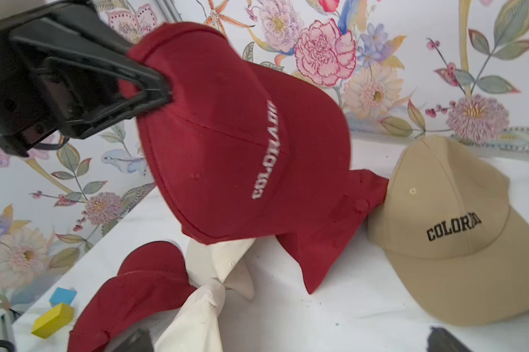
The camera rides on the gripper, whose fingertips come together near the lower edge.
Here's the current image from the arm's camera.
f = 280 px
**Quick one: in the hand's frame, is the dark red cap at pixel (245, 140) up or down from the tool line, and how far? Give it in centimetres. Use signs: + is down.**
-3.3

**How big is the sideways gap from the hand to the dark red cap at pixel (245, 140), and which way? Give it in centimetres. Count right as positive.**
-2.9

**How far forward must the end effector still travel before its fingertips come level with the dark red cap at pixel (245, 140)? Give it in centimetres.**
10.8

